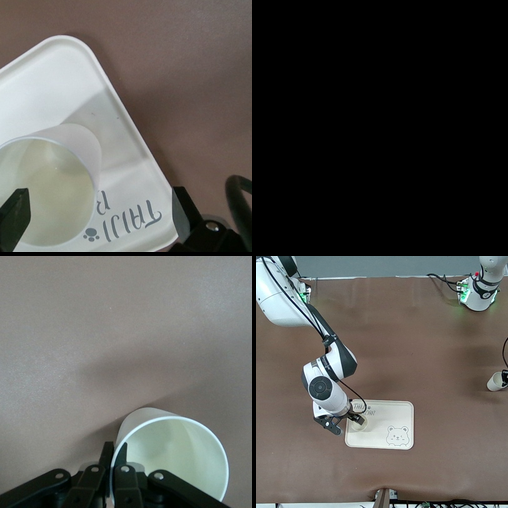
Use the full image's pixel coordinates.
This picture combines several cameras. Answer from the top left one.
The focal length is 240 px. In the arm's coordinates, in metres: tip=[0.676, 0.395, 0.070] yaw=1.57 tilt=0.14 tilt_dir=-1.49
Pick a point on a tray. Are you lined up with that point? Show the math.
Tray: pixel (39, 90)
Going straight down, the gripper lands at: (100, 191)
Error right in the picture: about -0.071 m
Error up in the picture: about 0.064 m
Picture right, in the arm's axes = (cos(yaw), sin(yaw)) = (cos(1.57), sin(1.57)) = (0.001, 1.000)
Picture up, in the arm's axes = (-sin(yaw), cos(yaw)) = (-1.000, 0.001)
Move = error right * picture right + error up * picture up = -0.071 * (0.001, 1.000) + 0.064 * (-1.000, 0.001) = (-0.064, -0.071) m
New position = tip + move = (0.676, 0.395) + (-0.064, -0.071) = (0.612, 0.324) m
Length of the move = sqrt((-0.064)^2 + (-0.071)^2) = 0.096 m
Lined up (within 0.02 m)? 0.096 >= 0.02, so no
